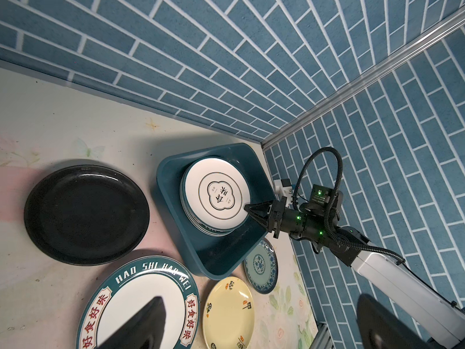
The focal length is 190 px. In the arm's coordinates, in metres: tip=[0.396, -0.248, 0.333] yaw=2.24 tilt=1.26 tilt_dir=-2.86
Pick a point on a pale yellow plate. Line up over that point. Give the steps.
Pale yellow plate: at (227, 319)
Where the gripper would land: (78, 327)
Error right in the image ≈ 0.270 m
Error up in the image ≈ 0.021 m
Image right, in the arm's axes = (cos(yaw), sin(yaw)) = (cos(2.24), sin(2.24)) = (-0.620, 0.784)
Image up, in the arm's axes = (-sin(yaw), cos(yaw)) = (-0.784, -0.620)
Move = error right * image right + error up * image up = 0.270 * (-0.620, 0.784) + 0.021 * (-0.784, -0.620) = (-0.184, 0.199) m
Goal = tip + move = (0.396, -0.248) + (-0.184, 0.199) = (0.212, -0.049) m
Distance to move = sqrt((-0.184)^2 + 0.199^2) = 0.271 m
Already lined up (within 0.02 m)? 0.271 >= 0.02, so no
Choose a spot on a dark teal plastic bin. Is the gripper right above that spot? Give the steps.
Dark teal plastic bin: at (212, 255)
Where the gripper would land: (78, 327)
Error right in the image ≈ 0.201 m
Error up in the image ≈ 0.138 m
Image right, in the arm's axes = (cos(yaw), sin(yaw)) = (cos(2.24), sin(2.24)) = (-0.620, 0.784)
Image up, in the arm's axes = (-sin(yaw), cos(yaw)) = (-0.784, -0.620)
Move = error right * image right + error up * image up = 0.201 * (-0.620, 0.784) + 0.138 * (-0.784, -0.620) = (-0.233, 0.072) m
Goal = tip + move = (0.396, -0.248) + (-0.233, 0.072) = (0.163, -0.176) m
Distance to move = sqrt((-0.233)^2 + 0.072^2) = 0.244 m
Lined up (within 0.02 m)? 0.244 >= 0.02, so no
